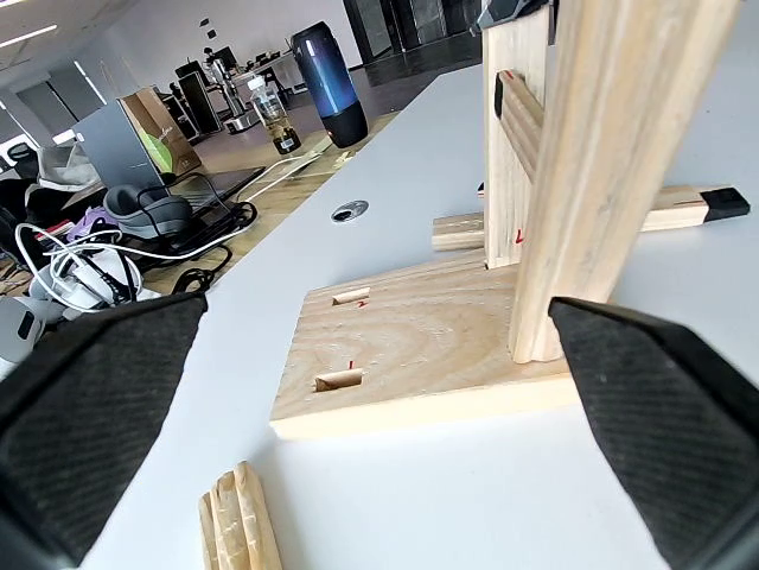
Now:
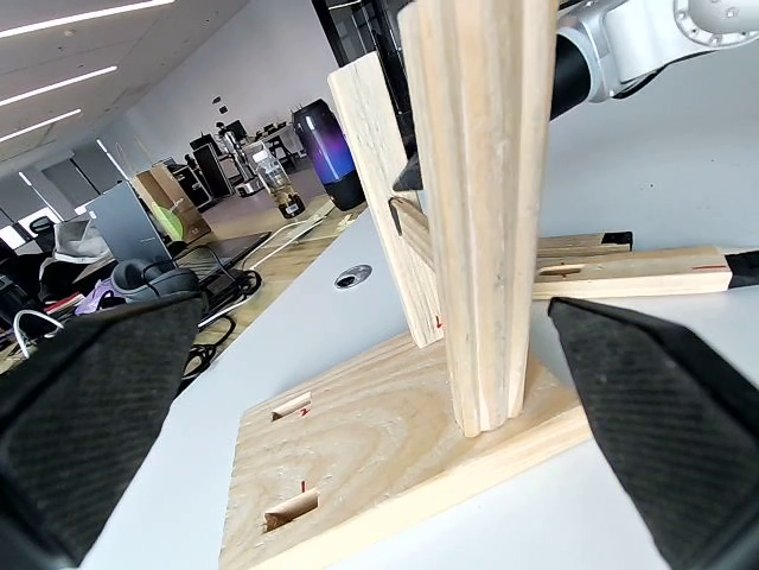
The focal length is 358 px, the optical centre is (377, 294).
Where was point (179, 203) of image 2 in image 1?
[168, 132]
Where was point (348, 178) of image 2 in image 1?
[348, 112]
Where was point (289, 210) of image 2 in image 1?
[285, 145]
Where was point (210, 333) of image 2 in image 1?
[207, 261]
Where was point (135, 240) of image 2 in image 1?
[126, 166]
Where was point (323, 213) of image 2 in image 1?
[319, 149]
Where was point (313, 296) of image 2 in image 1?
[313, 226]
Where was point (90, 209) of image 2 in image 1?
[77, 131]
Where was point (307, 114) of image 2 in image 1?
[308, 38]
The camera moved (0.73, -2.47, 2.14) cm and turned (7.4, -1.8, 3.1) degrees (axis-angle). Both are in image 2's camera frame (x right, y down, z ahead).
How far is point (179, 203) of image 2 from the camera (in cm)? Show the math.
Match in image 1: (168, 132)
Lens distortion: small
Corrected for the turn = (168, 132) rotated by (-7.4, 1.8, -3.1) degrees = (185, 197)
Disparity in x = 185 - 179 = 6 px, too small to triangulate
Depth by eye ≈ 122.0 cm
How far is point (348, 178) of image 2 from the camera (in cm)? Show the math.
Match in image 1: (348, 112)
Lens distortion: small
Corrected for the turn = (348, 112) rotated by (-7.4, 1.8, -3.1) degrees = (353, 169)
Disparity in y = 169 - 178 = -9 px, too small to triangulate
Depth by eye ≈ 75.9 cm
